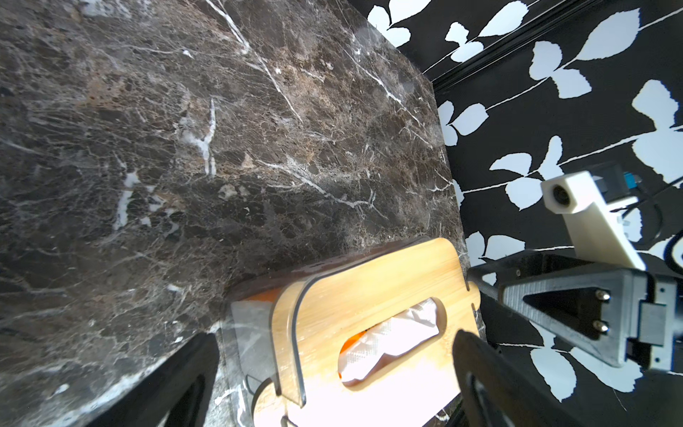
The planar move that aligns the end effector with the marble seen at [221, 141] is 4 inches to the left and 2 inches up.
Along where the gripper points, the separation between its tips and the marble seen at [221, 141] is 6 inches.
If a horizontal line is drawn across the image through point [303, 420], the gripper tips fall above it.
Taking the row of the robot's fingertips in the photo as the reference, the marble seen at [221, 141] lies above it.
